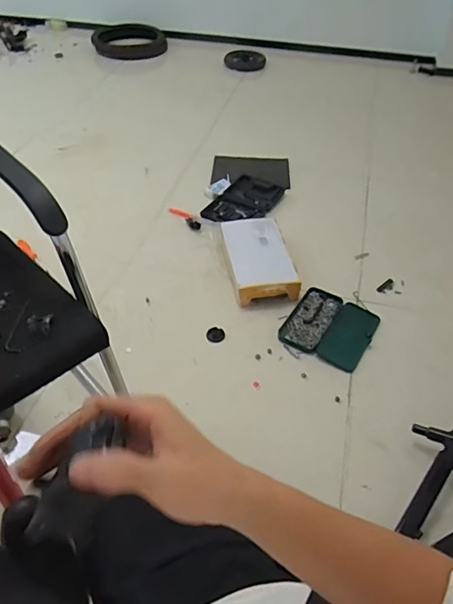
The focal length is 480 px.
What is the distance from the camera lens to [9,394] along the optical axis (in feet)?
2.568

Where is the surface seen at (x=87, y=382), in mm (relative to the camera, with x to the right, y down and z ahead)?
(-365, 211, 1257)

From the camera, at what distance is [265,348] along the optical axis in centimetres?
138.4

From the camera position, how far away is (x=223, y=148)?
2331 mm

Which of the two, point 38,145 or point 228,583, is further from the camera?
point 38,145

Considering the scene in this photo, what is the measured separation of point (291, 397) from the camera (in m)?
1.281

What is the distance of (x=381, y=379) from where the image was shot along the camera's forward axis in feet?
4.201

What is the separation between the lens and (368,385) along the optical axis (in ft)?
4.160

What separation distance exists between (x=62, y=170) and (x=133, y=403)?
1.753 meters

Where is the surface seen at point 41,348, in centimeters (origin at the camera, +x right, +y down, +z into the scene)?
(-31.0, 7.9, 80.1)

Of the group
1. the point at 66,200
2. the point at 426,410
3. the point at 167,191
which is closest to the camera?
the point at 426,410

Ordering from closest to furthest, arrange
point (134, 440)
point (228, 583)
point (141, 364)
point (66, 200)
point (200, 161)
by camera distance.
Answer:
1. point (134, 440)
2. point (228, 583)
3. point (141, 364)
4. point (66, 200)
5. point (200, 161)

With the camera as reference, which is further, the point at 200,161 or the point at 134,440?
the point at 200,161

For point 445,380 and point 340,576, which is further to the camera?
point 445,380

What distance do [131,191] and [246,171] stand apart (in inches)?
18.95

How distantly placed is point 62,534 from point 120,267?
106.8cm

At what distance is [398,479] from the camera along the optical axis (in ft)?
3.638

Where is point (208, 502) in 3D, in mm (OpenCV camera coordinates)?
(-12, 128, 304)

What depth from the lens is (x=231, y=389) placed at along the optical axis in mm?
1318

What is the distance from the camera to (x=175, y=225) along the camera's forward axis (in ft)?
5.754

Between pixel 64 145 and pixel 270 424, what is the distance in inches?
58.10

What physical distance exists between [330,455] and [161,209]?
111.0 centimetres

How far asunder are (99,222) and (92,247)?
0.407 feet
